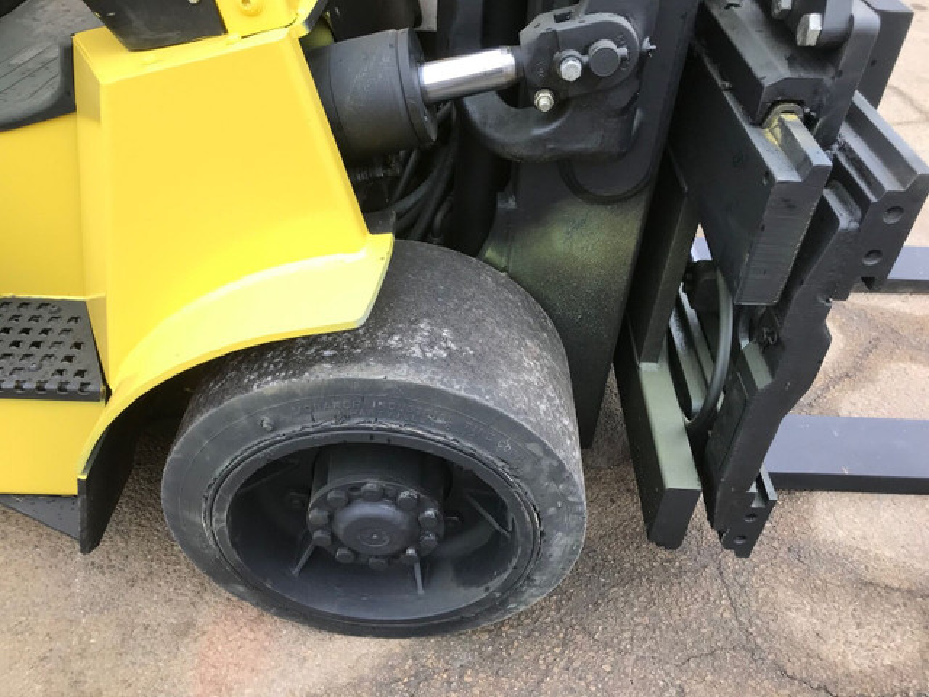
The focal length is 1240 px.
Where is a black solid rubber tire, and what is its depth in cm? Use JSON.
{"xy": [401, 385], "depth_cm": 140.2}
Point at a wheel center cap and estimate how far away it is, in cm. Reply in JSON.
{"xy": [375, 527], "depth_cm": 156.7}
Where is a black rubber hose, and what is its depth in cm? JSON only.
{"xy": [717, 363], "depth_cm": 165.4}
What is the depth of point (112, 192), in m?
1.373
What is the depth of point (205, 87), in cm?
131.7
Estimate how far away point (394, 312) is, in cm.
147.5
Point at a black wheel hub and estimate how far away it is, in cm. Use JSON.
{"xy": [375, 522], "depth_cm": 155.9}
